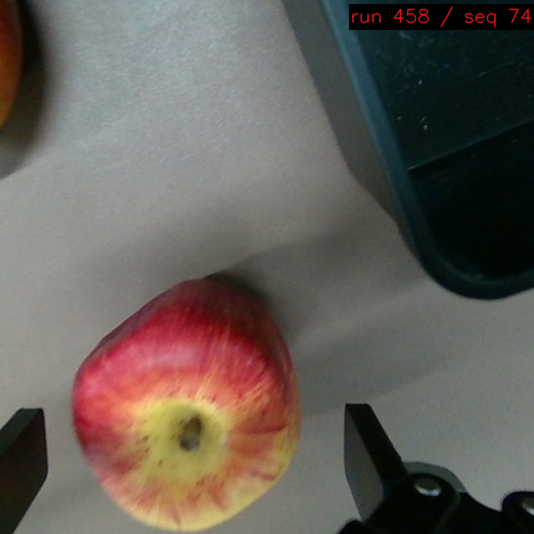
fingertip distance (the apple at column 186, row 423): 25 millimeters.
